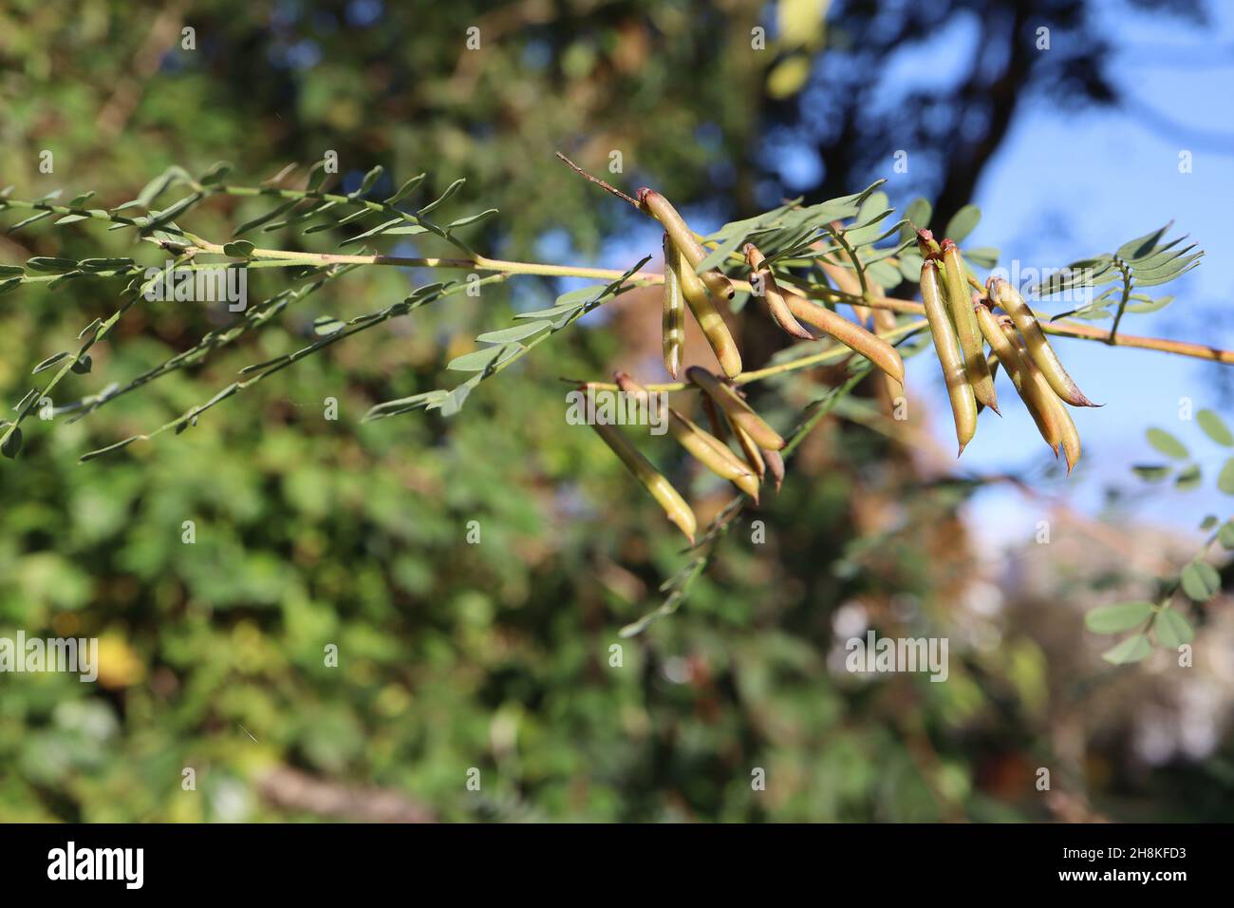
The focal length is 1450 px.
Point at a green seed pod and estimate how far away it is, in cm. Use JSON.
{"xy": [948, 357], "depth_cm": 28.2}
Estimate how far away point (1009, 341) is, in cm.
28.7
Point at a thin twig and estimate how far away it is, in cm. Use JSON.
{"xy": [597, 180], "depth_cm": 28.3}
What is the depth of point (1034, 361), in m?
0.285
